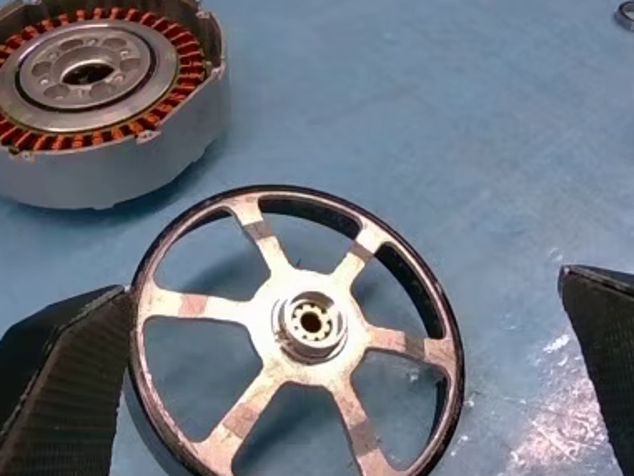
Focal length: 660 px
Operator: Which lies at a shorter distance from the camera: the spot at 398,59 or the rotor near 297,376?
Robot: The rotor near 297,376.
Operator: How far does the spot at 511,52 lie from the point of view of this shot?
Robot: Approximately 311 millimeters.
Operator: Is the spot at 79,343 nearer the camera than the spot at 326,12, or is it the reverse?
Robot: The spot at 79,343.
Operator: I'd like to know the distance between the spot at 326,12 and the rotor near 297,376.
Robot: Approximately 215 millimeters.
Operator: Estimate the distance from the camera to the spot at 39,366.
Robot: Approximately 72 millimeters.
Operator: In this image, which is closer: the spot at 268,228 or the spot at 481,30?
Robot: The spot at 268,228.
